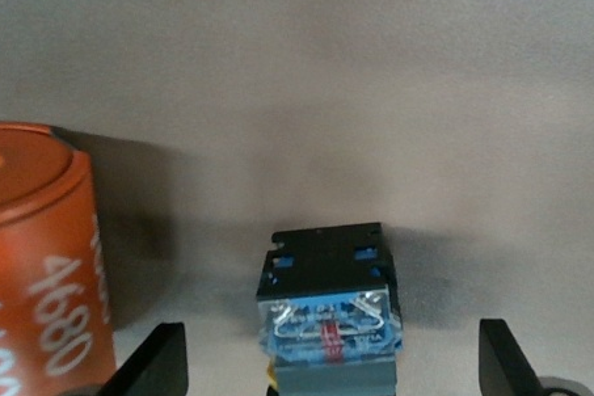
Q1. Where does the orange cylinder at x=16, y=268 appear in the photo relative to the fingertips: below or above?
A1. Above.

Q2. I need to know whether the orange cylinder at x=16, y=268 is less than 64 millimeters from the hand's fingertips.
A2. No.

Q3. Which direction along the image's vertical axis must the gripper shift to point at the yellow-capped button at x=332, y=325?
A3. Up.

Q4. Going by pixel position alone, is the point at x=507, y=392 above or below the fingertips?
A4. Below.

